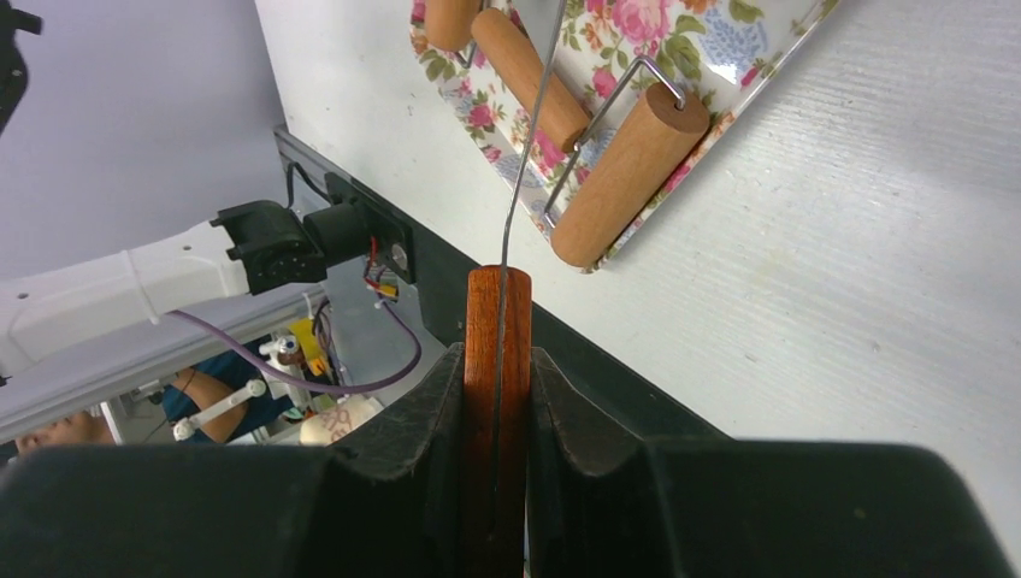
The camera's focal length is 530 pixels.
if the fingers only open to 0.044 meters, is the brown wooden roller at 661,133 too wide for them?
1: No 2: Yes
1

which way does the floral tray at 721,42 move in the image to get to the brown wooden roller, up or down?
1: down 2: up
1

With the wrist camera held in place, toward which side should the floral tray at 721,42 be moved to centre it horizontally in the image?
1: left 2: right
1

